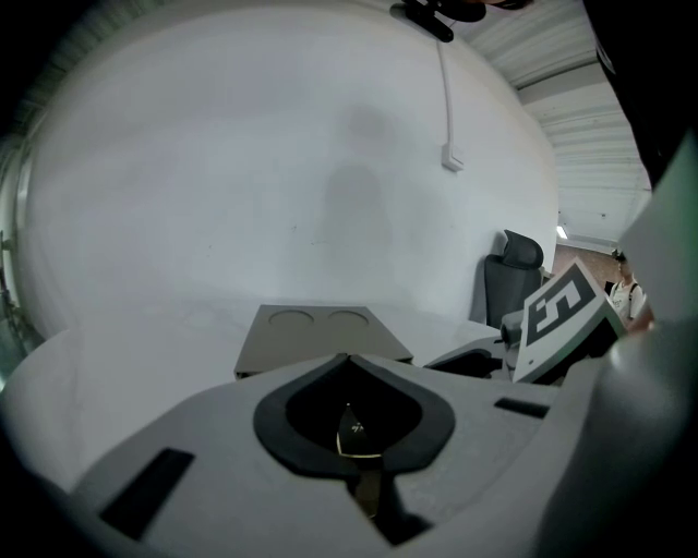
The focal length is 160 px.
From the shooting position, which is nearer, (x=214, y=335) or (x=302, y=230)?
(x=214, y=335)

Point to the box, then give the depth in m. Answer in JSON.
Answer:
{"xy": [322, 334], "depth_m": 0.254}

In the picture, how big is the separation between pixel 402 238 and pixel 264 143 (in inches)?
20.37

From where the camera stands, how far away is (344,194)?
0.451 metres

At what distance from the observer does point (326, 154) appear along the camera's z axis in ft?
1.345

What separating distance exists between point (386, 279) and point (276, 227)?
1.252 feet

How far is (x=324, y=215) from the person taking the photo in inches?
17.77

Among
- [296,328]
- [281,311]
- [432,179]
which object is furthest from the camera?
[432,179]

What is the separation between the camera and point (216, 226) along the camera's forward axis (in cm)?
37.6

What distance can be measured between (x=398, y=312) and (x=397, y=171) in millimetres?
460

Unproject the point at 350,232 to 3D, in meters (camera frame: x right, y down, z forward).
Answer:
(0.004, -0.130, 0.482)

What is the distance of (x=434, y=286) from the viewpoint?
0.616m

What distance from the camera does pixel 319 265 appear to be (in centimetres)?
47.9

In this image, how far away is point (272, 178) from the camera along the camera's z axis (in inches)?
15.32

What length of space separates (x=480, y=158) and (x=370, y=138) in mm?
579

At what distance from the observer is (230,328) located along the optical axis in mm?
291

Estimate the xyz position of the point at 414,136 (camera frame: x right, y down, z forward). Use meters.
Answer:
(0.234, -0.497, 0.457)

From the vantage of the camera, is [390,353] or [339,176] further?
[339,176]
